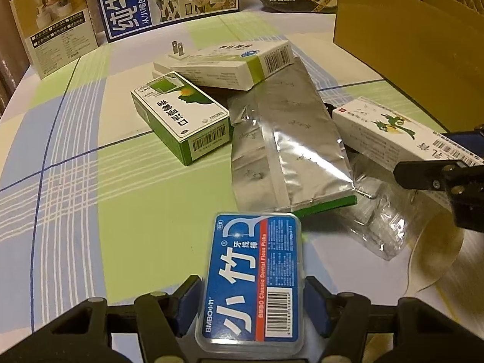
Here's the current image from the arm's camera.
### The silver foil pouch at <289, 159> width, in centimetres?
Just about 7.7cm.

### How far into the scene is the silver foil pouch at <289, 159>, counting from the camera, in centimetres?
Around 18.3cm.

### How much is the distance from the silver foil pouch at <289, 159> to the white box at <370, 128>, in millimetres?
It comes to 60mm.

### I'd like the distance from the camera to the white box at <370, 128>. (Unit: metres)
The camera is 0.176m from the white box at <370, 128>.

